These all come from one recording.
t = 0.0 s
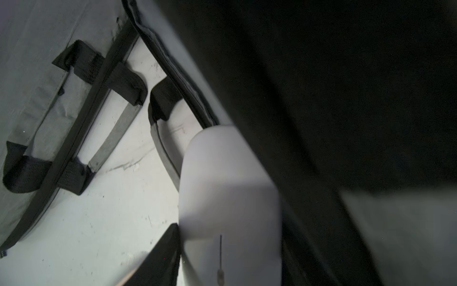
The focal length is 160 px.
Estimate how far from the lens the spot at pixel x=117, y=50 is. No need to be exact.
217 millimeters
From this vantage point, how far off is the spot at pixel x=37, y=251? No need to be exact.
222 millimeters
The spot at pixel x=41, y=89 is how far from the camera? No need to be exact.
218 millimeters
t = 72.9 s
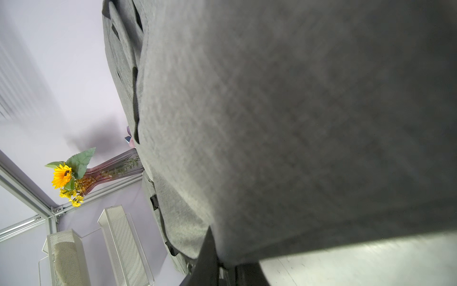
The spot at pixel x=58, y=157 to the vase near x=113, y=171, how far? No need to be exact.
198 millimeters
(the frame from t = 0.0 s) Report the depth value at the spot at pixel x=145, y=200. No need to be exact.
185 millimeters
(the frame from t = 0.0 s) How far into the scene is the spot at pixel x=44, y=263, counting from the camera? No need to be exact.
213 millimeters
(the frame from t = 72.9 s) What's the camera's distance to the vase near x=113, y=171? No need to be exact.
619 millimeters
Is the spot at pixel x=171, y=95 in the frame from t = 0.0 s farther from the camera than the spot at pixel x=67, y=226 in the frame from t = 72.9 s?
no
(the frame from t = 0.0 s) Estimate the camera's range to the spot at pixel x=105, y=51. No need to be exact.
214 millimeters
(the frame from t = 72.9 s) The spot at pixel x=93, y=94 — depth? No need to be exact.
534 millimeters
